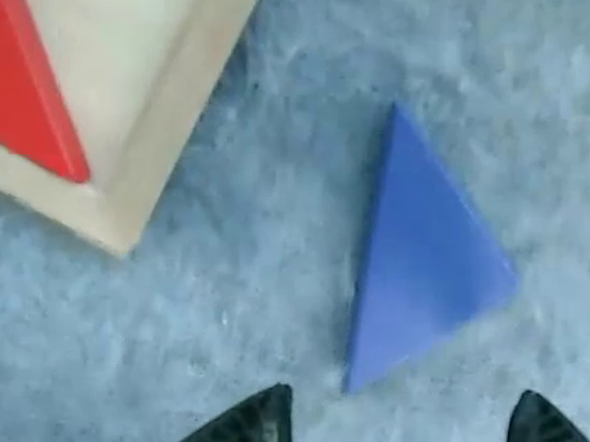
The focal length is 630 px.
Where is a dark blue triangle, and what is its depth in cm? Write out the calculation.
Pixel: (425, 253)
Opposite edges: (364, 246), (517, 275)
Size in pixels = √((517 − 364)² + (275 − 246)²) = 156 px
Physical size ≈ 3.6 cm
Depth = focal length × physical size ÷ size in pixels = 630 × 3.6 ÷ 156 = 14.5 cm
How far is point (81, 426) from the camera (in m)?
0.158
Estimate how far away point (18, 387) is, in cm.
15.5
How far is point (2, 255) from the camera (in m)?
0.145
